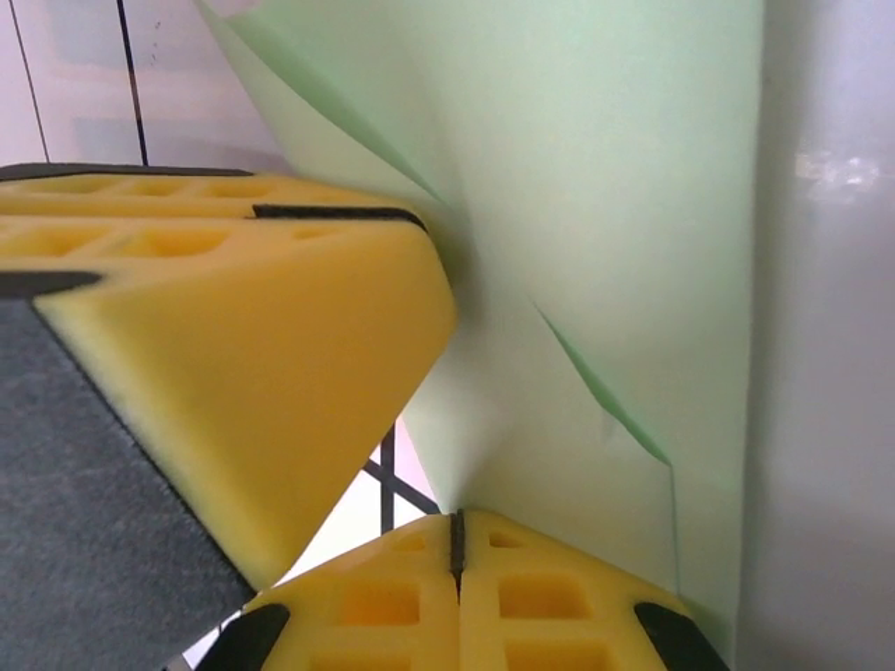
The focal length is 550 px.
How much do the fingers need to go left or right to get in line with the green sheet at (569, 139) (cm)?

About 1.2cm right.

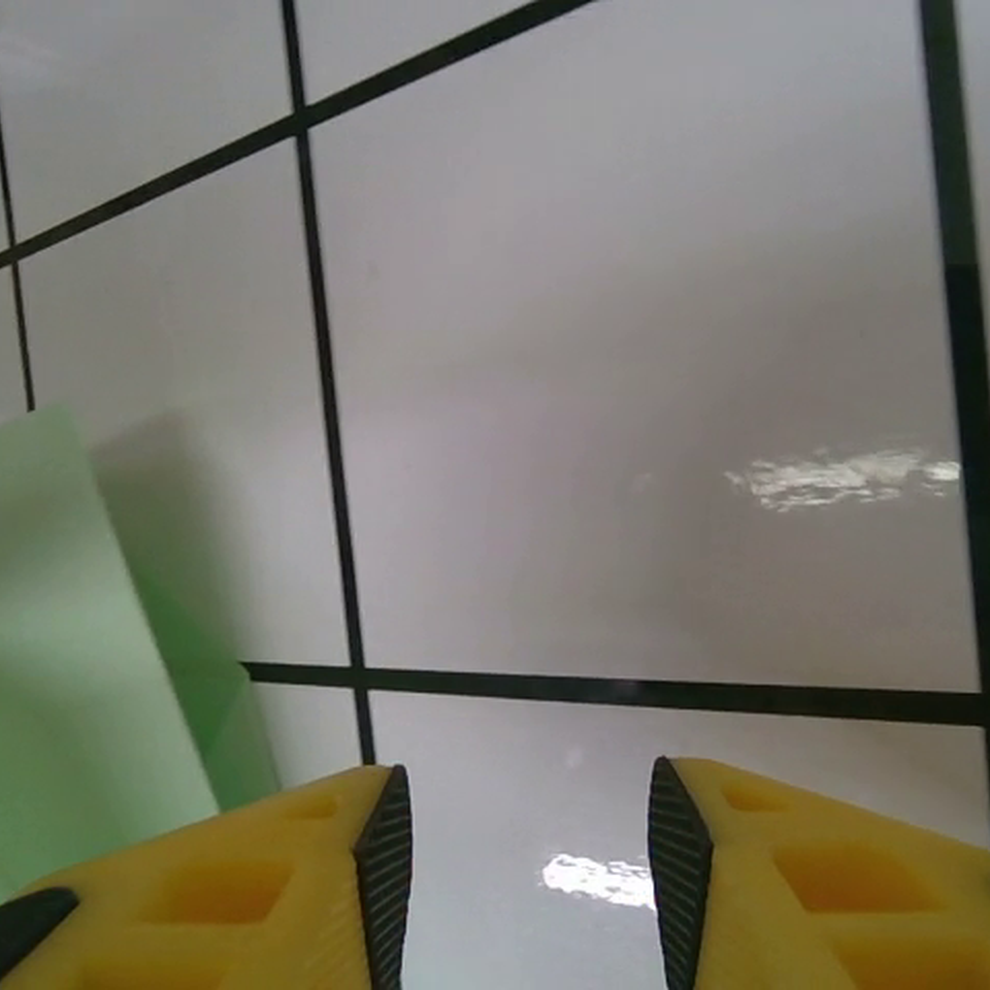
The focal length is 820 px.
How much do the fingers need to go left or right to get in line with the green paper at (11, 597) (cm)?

About 9.8cm left.

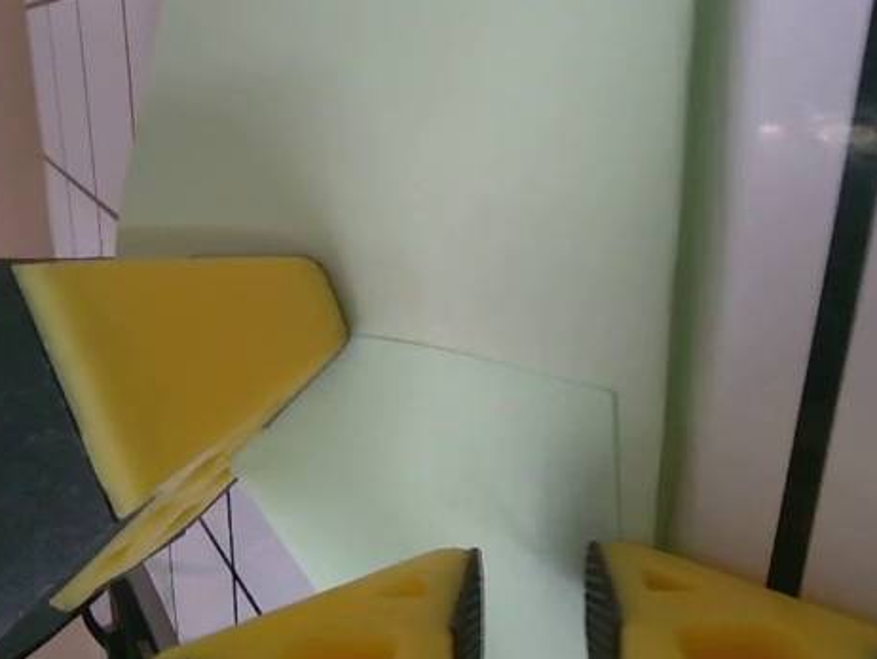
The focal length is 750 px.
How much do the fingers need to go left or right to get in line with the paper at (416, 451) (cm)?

About 2.1cm left.

